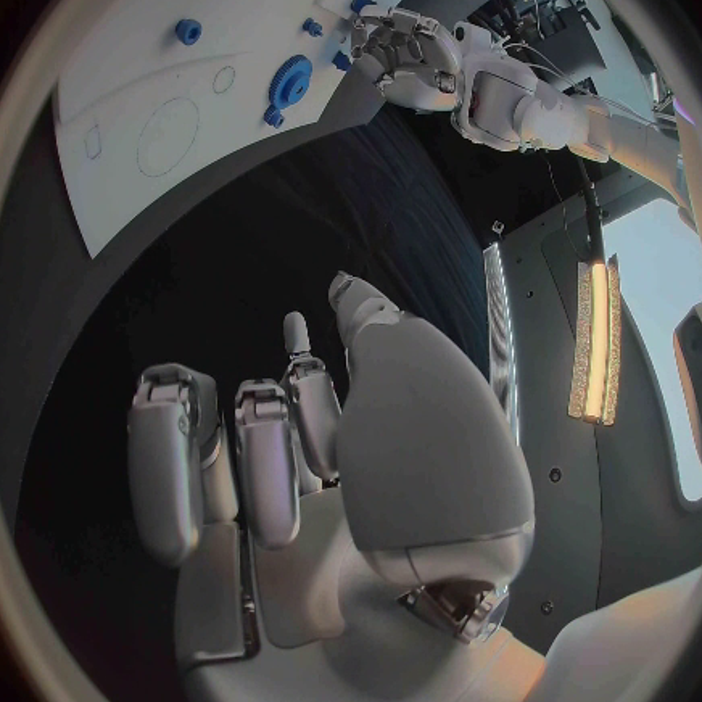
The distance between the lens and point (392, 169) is 138 centimetres.
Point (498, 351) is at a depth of 185 centimetres.
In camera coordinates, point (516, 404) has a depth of 150 centimetres.
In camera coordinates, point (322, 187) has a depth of 84 centimetres.
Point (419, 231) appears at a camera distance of 140 centimetres.
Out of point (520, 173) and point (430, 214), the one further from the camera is point (520, 173).
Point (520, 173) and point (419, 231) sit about 250 centimetres from each other.
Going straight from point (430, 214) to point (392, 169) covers 50 centimetres.
